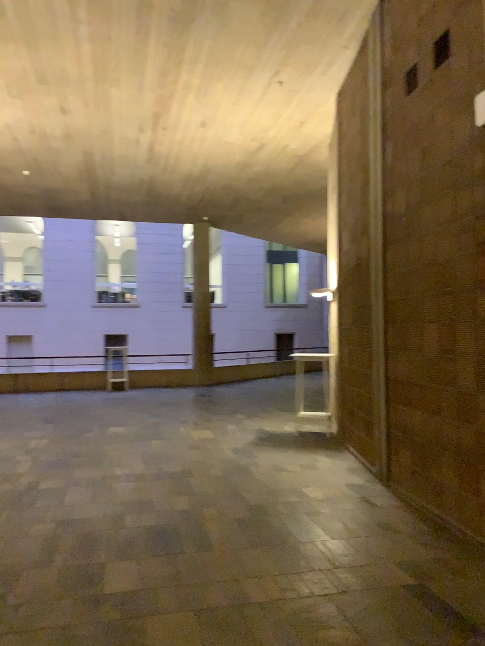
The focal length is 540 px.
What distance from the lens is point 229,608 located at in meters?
2.87

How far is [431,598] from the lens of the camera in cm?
297

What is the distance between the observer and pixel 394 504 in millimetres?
4531

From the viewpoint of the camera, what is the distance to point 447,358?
4.11 metres

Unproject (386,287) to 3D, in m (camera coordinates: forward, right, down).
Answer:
(4.86, 1.31, -0.26)

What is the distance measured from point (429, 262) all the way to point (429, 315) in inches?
16.7

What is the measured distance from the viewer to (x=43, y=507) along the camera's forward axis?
4492mm

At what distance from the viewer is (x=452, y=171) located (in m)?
4.09

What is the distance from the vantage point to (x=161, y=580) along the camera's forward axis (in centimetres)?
320

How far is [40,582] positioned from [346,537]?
2.04 metres

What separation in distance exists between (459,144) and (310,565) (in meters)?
3.16

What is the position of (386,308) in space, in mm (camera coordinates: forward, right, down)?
(4871, 1314, -73)

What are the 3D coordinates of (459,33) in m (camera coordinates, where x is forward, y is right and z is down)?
(3.93, 1.60, -2.07)

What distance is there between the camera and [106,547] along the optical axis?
12.0 ft

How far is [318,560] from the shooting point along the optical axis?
3455 mm

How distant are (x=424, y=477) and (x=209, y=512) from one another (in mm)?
1753
